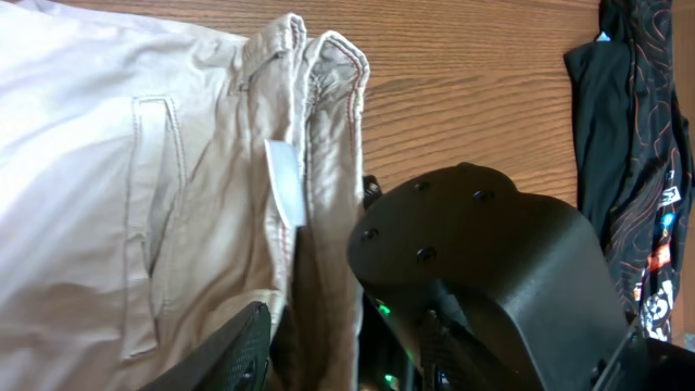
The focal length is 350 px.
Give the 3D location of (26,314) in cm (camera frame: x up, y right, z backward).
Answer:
(-7.1, -19.3, -20.9)

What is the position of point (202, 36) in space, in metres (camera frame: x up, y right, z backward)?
(0.115, -0.105, -0.252)

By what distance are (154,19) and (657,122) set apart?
0.64 meters

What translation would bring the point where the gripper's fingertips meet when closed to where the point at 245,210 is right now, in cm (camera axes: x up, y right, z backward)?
(2.4, -7.1, -15.1)

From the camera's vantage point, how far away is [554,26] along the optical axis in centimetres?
45.2

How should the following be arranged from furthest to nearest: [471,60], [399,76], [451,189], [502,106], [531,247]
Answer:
[502,106] → [471,60] → [399,76] → [451,189] → [531,247]

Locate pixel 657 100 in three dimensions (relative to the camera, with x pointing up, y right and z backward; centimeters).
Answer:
(14.0, 45.0, -50.8)

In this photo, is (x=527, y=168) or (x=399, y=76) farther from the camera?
(x=527, y=168)

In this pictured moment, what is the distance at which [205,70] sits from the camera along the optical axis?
0.25 metres

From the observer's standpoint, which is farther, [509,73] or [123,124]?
[509,73]

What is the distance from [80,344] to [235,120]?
17.6 centimetres

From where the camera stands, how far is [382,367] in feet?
0.54

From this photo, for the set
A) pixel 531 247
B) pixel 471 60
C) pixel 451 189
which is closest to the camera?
pixel 531 247

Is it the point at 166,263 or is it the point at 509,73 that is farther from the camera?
the point at 509,73

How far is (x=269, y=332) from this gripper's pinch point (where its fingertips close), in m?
0.02

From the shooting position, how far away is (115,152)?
0.23 meters

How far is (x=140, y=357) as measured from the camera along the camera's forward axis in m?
0.23

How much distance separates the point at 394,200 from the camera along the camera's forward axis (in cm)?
12.4

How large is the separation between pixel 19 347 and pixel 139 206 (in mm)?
103

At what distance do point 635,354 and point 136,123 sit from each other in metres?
0.28

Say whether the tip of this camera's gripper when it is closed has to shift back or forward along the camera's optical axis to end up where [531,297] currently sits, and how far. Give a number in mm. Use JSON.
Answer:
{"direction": "back", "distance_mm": 21}

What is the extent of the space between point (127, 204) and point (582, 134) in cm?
53.1

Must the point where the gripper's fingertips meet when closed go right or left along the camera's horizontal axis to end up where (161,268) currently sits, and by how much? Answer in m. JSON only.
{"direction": "left", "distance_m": 0.127}

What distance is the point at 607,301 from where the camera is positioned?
0.09 meters

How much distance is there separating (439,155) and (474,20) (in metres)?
0.16

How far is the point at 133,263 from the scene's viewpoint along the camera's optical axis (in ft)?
0.77

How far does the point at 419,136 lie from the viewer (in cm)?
35.1
